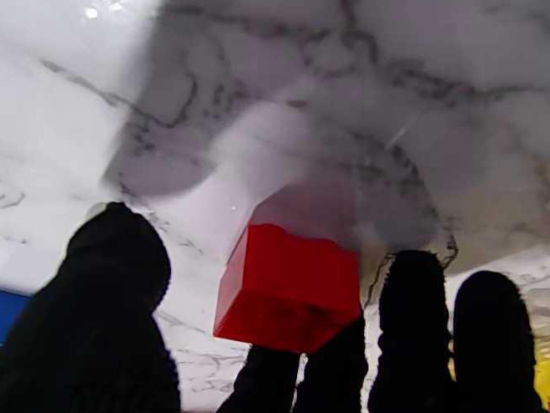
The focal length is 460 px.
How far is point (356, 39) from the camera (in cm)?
7.9
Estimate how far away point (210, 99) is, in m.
0.09
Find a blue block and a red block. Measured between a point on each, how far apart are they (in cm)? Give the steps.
Blue block: at (4, 303), depth ≈ 15.9 cm
Red block: at (290, 280), depth ≈ 11.3 cm
Gap in the image plane ≈ 10.1 cm
Depth gap = 15.9 − 11.3 = 4.6 cm
Straight-line distance = √(gap in the image plane² + depth gap²) = √(10.1² + 4.6²) = 11.1 cm
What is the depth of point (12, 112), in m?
0.09
